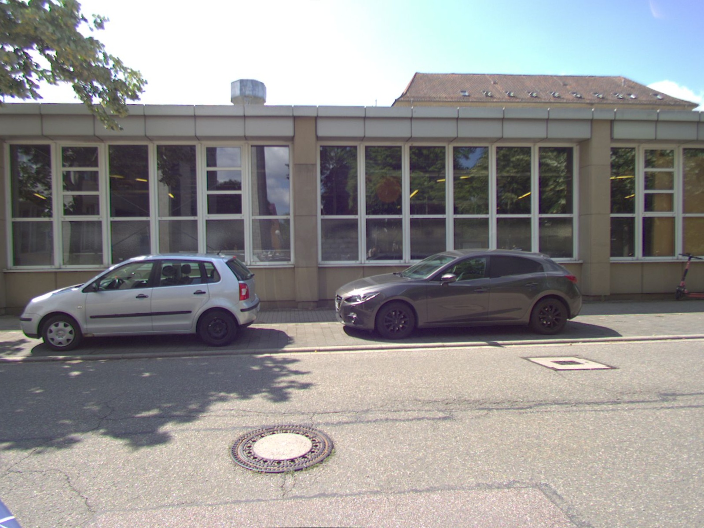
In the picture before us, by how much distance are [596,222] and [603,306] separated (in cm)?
248

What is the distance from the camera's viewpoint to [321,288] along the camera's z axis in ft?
36.6

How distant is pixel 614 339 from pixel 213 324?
6.27m

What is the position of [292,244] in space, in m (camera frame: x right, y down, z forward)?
(-1.54, -0.48, 11.15)

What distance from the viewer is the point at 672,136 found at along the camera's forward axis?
41.3 feet

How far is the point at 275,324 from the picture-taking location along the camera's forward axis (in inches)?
332

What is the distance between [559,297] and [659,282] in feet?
22.3

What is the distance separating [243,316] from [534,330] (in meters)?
4.93

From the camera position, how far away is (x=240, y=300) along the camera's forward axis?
6.89 m

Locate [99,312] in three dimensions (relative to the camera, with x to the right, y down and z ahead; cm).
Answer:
(-391, 73, 651)

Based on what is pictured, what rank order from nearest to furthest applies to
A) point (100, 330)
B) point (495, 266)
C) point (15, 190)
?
1. point (100, 330)
2. point (495, 266)
3. point (15, 190)

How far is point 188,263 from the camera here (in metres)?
7.53

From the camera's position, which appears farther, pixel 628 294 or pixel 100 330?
pixel 628 294

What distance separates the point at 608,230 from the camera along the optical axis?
11.9 m

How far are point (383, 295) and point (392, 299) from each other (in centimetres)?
25

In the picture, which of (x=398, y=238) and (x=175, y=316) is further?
(x=398, y=238)

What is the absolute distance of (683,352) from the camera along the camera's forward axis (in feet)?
20.4

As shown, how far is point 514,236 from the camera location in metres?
13.3

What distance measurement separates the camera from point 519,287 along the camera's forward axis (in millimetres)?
7696

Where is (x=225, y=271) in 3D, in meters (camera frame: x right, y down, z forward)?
(-2.03, 0.12, 6.91)

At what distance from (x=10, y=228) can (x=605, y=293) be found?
15070mm

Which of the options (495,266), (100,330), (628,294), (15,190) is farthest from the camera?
(628,294)

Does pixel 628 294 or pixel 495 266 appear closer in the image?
pixel 495 266
